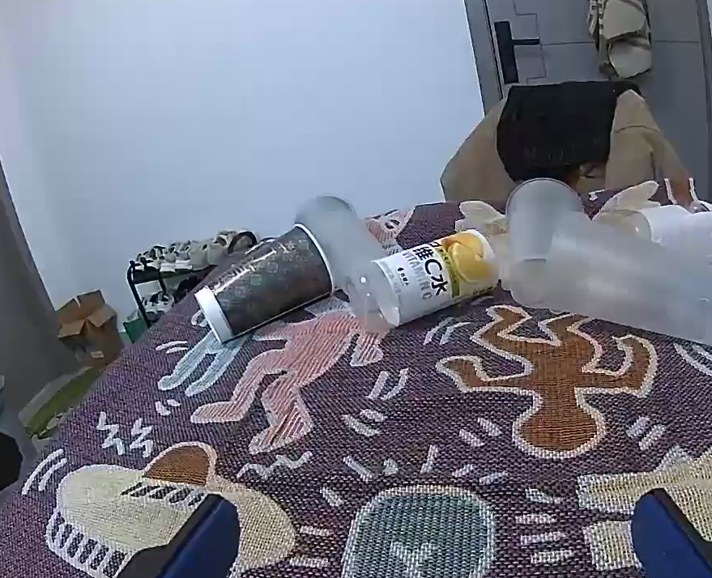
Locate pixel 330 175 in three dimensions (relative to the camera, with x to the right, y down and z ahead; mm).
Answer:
(-108, -460, 1980)

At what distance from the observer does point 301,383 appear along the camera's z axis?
0.411 metres

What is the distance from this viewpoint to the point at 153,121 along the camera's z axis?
2.054 metres

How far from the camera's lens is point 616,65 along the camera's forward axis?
1.398 m

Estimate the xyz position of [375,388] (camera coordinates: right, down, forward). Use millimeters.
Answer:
(14, 76, 375)

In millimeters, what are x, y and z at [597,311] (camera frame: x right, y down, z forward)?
(194, 15, 368)

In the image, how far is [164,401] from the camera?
1.450 feet

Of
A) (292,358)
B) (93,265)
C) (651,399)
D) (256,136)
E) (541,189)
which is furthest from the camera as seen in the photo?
(93,265)

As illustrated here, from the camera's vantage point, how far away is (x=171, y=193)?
2186 mm

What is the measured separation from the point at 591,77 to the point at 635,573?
1.797 metres

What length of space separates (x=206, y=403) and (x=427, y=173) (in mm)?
1612

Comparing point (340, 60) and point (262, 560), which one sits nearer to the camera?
point (262, 560)

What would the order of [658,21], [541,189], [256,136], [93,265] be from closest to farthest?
1. [541,189]
2. [658,21]
3. [256,136]
4. [93,265]

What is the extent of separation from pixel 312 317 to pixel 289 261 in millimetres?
63

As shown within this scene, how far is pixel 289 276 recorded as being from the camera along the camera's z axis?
51.5cm

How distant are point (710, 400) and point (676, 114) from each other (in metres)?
1.722

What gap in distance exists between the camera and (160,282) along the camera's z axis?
2.242m

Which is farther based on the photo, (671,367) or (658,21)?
(658,21)

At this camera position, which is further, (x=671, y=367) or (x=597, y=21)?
(x=597, y=21)

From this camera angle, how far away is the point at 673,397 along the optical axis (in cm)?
27.0

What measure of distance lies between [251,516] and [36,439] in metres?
2.448

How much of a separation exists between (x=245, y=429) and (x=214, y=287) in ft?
0.621

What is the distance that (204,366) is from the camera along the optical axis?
488 millimetres
